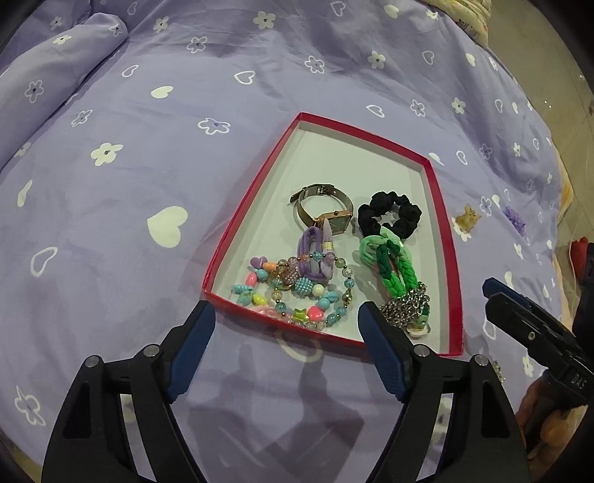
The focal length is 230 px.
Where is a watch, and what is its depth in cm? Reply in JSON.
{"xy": [339, 220], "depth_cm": 20.2}
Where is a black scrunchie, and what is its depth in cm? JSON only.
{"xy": [382, 201], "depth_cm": 21.6}
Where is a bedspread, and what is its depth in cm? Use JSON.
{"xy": [178, 118], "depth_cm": 24.7}
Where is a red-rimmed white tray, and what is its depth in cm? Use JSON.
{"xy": [318, 149], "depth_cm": 28.6}
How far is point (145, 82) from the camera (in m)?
0.270
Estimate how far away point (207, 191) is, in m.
0.205
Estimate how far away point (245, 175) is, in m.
0.228
